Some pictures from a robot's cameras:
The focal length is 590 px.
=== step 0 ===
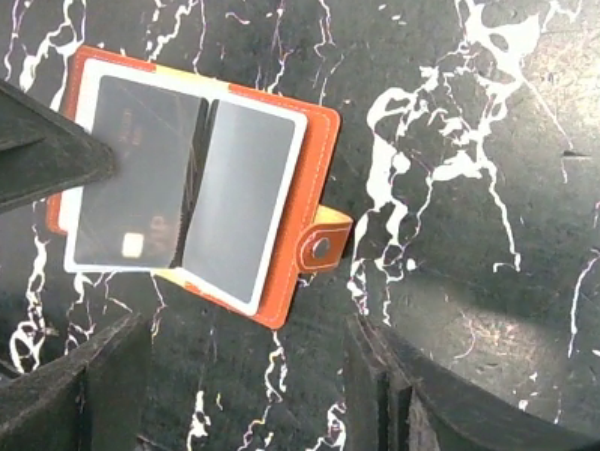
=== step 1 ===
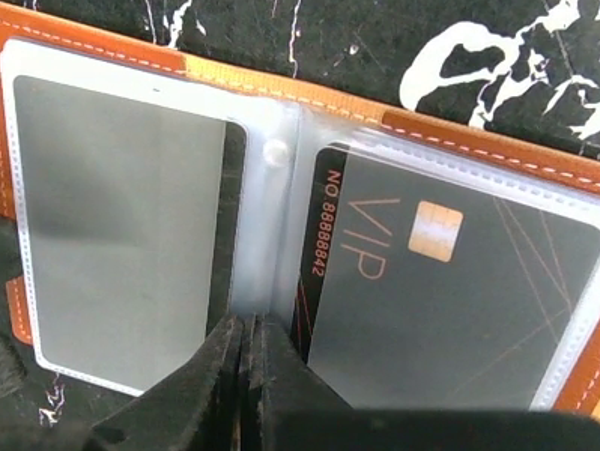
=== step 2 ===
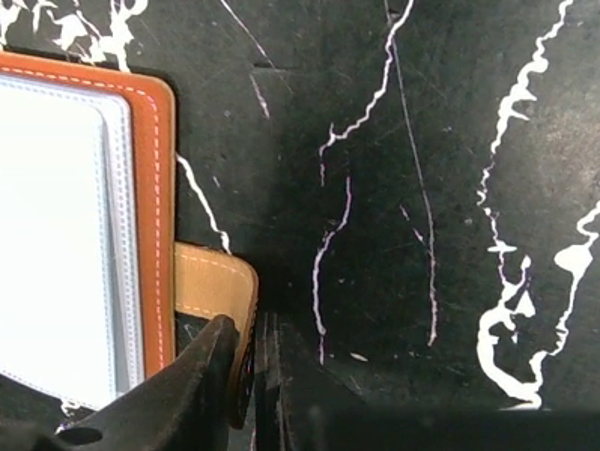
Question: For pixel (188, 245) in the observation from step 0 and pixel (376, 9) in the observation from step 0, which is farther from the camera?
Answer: pixel (188, 245) in the observation from step 0

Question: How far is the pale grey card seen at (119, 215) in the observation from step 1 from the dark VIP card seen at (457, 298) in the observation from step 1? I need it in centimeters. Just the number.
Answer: 8.0

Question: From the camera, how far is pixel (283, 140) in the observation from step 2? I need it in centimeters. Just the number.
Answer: 13.2

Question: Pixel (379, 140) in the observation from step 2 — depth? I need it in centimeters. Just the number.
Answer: 12.7

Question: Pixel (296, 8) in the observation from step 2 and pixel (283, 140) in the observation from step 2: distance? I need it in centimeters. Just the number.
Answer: 2.8

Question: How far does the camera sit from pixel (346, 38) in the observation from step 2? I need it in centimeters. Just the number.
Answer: 12.0

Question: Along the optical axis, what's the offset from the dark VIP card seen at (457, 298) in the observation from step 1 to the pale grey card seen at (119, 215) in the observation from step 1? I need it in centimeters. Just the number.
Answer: 2.4

